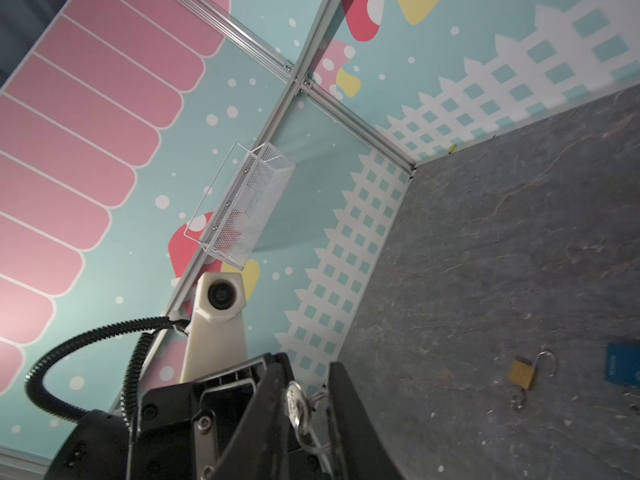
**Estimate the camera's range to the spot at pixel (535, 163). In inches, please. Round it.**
18 in

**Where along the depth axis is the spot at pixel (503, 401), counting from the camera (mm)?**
353 mm

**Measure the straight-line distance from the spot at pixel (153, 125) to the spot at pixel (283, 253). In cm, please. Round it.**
44 cm

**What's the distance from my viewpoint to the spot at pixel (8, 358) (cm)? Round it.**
53 cm

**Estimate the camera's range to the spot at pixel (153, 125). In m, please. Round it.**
0.62 m

